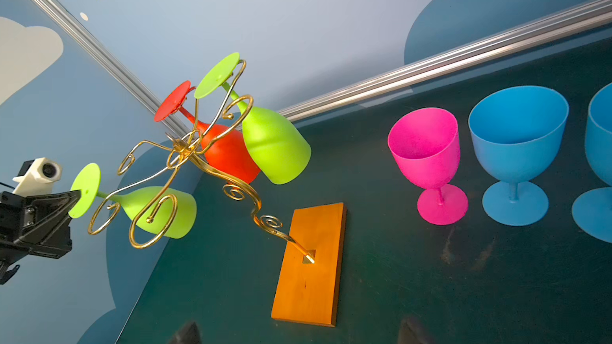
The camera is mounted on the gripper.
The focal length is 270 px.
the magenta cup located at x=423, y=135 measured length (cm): 18.1
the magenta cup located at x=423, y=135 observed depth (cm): 38.7
